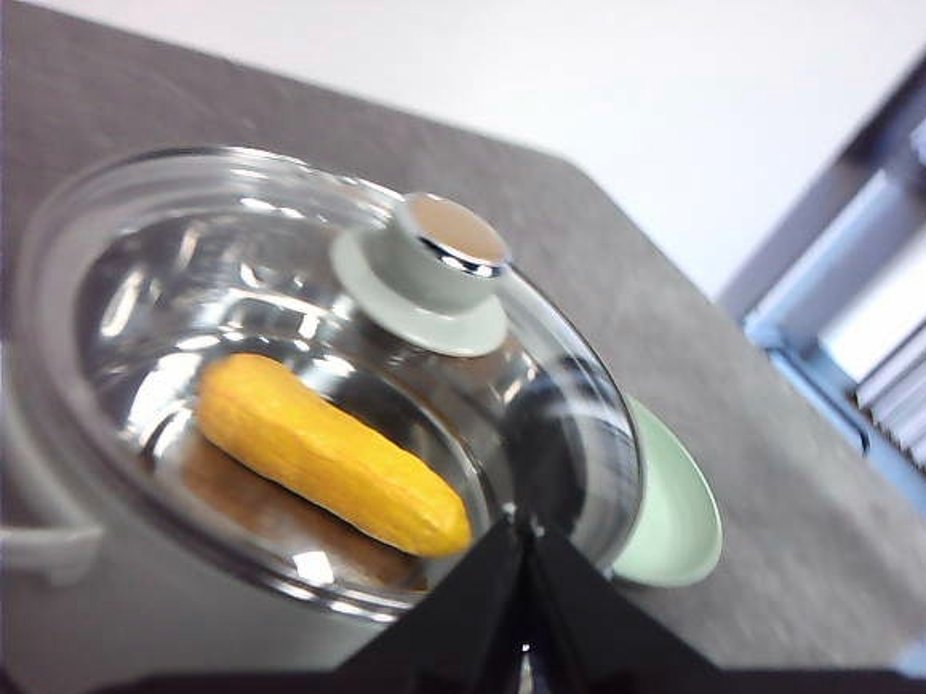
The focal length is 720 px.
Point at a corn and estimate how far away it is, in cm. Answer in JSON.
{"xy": [327, 451], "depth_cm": 30.9}
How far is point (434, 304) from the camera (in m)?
0.25
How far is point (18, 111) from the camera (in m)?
0.49
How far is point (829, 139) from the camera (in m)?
1.59
